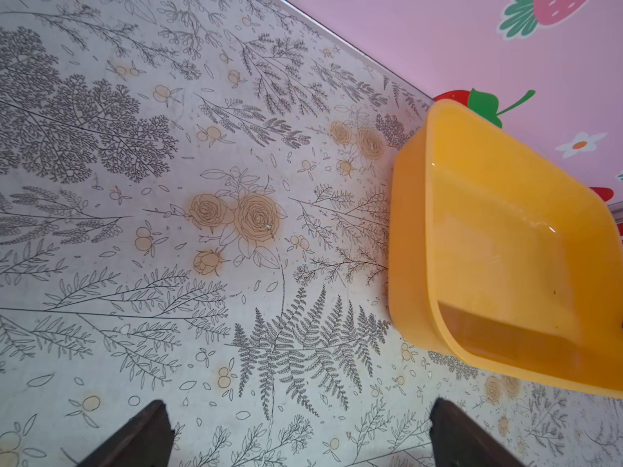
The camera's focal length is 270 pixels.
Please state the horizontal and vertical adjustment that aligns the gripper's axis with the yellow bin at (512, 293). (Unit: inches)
Shift 11 inches right and 5 inches down.

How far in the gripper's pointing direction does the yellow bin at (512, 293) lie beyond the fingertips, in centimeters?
Looks like 23 centimeters.

